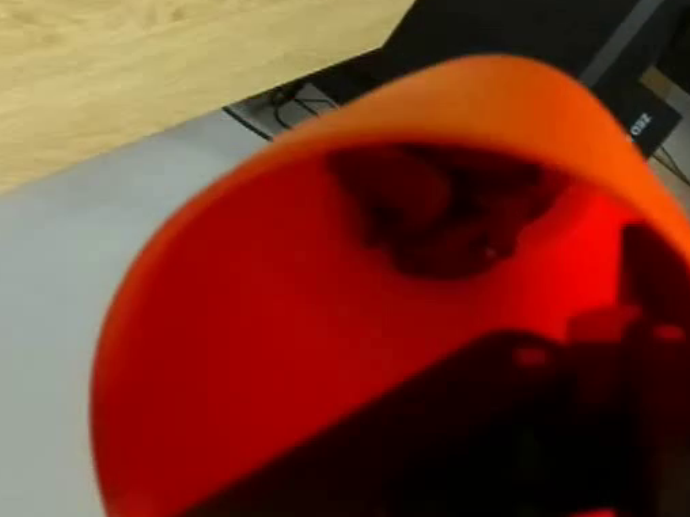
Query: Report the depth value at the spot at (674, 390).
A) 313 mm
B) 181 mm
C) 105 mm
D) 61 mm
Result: C)
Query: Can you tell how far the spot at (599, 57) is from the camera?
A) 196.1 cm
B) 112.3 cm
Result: B)
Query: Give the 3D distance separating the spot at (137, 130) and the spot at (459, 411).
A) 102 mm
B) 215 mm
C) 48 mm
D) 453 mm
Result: D)
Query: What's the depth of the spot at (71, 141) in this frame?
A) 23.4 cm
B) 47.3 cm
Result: B)
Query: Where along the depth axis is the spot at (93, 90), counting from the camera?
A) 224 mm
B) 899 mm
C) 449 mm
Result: C)
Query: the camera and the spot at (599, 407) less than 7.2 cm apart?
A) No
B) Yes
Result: A)
